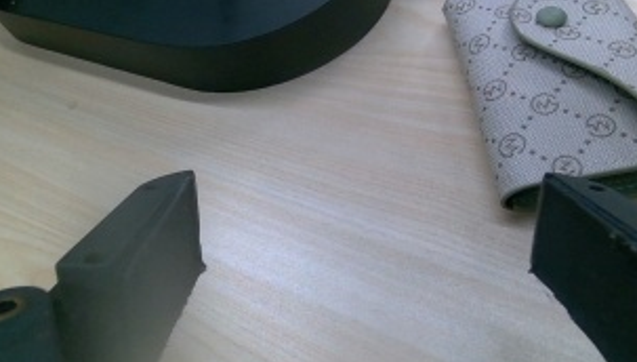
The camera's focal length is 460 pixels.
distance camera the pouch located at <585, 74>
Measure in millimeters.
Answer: 148 mm
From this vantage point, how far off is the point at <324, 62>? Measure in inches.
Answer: 8.4 in
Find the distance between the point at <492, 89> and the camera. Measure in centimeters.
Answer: 16.0 cm
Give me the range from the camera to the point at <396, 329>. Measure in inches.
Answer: 5.6 in
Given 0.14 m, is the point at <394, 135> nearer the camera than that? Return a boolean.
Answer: False
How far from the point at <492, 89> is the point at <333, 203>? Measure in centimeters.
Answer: 7.1 cm
